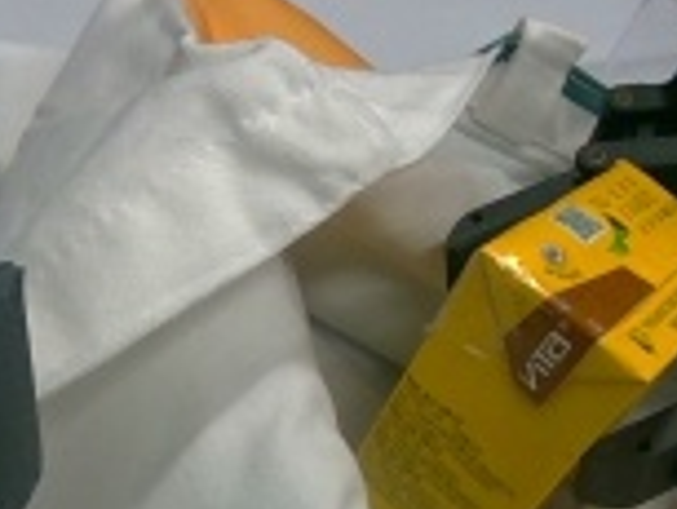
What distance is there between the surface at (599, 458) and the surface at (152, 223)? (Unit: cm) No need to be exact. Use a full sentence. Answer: The surface at (599, 458) and the surface at (152, 223) sit about 10 centimeters from each other.
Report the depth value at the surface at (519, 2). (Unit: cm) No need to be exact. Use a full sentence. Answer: Seen from the camera, the surface at (519, 2) lies at a depth of 56 centimeters.
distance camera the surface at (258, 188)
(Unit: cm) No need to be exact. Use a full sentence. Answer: The surface at (258, 188) is at a depth of 19 centimeters.
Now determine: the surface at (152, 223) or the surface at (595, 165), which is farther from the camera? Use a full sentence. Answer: Comparing how far the surface at (152, 223) and the surface at (595, 165) are from the camera, the farther is the surface at (595, 165).
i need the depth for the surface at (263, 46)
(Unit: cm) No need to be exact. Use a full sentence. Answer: Relative to the camera, the surface at (263, 46) sits at a depth of 20 centimeters.
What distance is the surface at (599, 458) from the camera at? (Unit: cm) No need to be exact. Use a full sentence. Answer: As far as I can tell, the surface at (599, 458) is 19 centimeters from the camera.
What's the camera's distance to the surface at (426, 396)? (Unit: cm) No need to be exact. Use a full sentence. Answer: The surface at (426, 396) has a depth from the camera of 20 centimeters.
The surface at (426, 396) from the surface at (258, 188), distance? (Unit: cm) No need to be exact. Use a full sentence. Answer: Taking depth into account, the surface at (426, 396) and the surface at (258, 188) are 6 centimeters apart.
